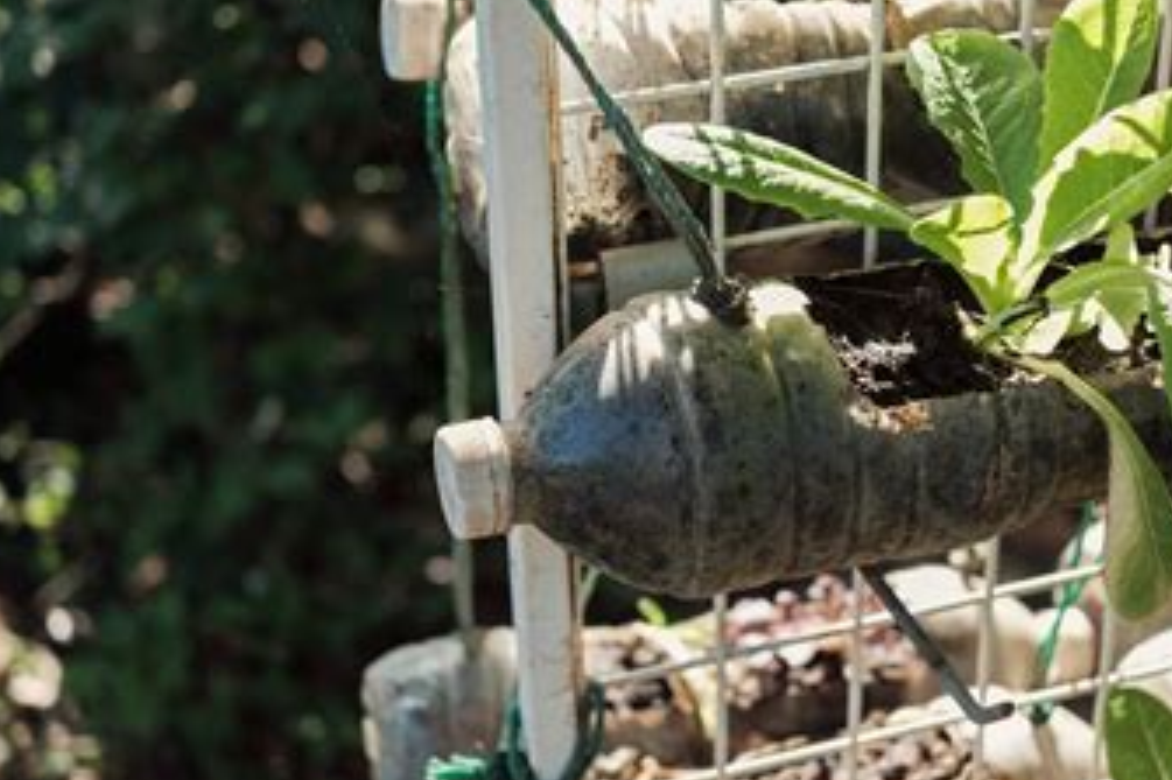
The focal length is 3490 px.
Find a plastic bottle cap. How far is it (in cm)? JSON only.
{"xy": [474, 477], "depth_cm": 91.3}
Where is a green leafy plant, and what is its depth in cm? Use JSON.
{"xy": [1089, 194], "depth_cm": 91.7}
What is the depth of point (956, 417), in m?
0.92
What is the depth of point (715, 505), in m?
0.90
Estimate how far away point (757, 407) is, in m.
0.91
